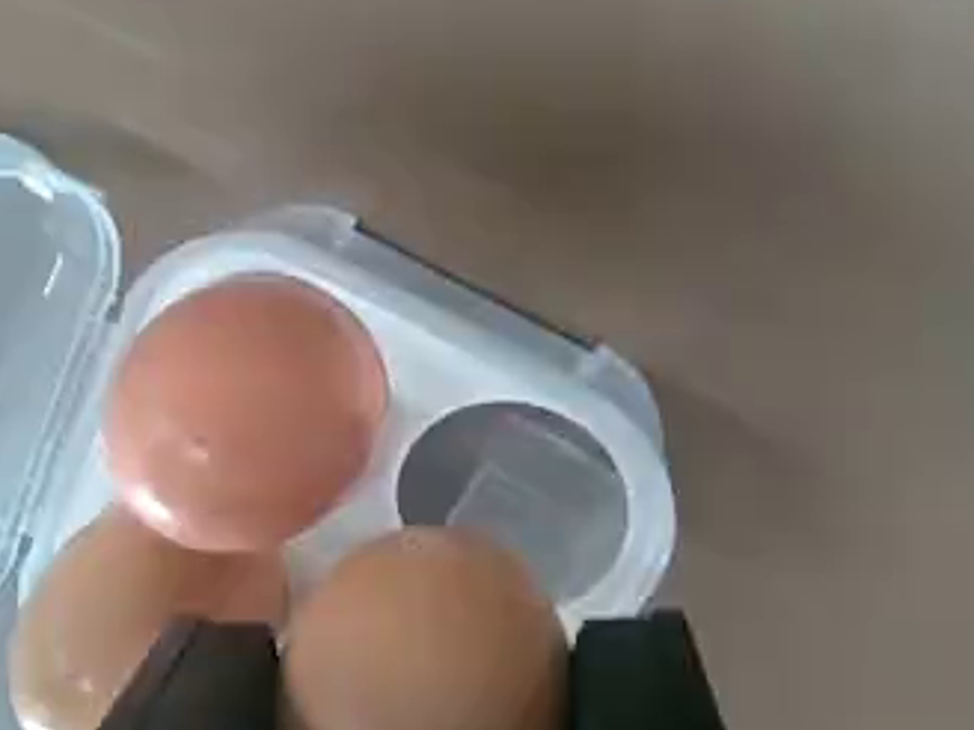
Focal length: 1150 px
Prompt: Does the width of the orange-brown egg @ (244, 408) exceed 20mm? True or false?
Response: True.

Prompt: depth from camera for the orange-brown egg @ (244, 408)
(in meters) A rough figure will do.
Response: Somewhere near 0.18m.

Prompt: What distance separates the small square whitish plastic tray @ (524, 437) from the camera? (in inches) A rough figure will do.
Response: Looks like 9in.

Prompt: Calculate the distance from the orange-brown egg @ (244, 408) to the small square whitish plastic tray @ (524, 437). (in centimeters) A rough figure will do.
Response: Close to 7cm.

